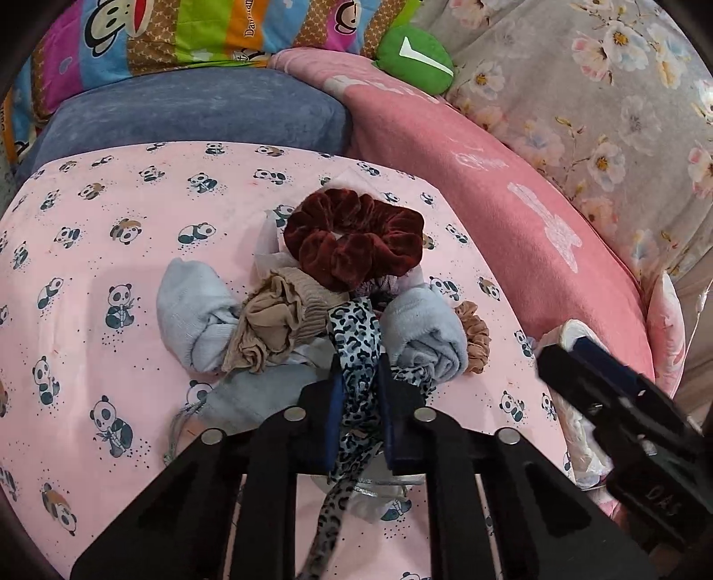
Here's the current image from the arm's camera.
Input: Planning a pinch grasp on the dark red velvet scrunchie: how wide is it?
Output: approx. 3.2 in
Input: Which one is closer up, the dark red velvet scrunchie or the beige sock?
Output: the beige sock
